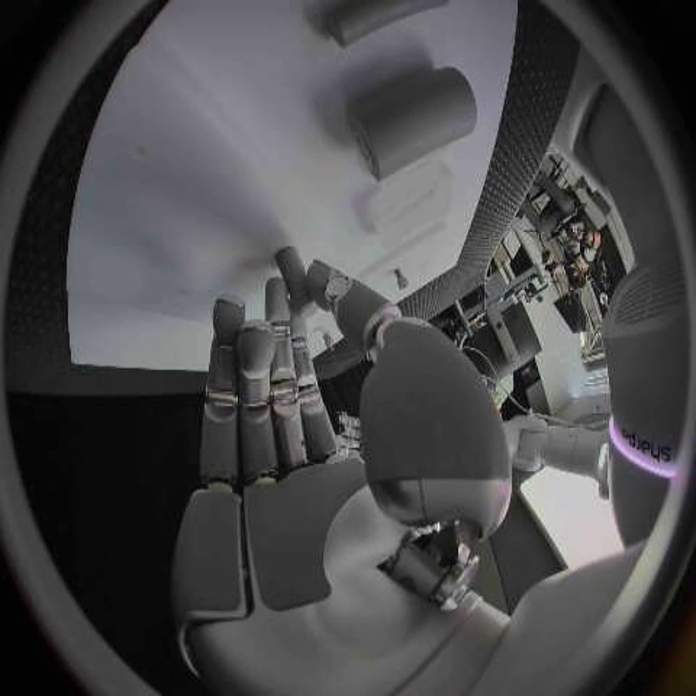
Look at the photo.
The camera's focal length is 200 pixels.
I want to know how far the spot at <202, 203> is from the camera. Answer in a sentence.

The depth of the spot at <202, 203> is 0.071 m.

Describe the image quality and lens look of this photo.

The photo is dim, with muted colours and strong fisheye distortion inside a dark circular border.

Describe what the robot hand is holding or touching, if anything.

The hand appears to have a small dark cylindrical object at its fingertips.

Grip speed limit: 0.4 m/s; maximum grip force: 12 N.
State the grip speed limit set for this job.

0.4 m/s

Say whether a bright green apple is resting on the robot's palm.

No, there isn't one.

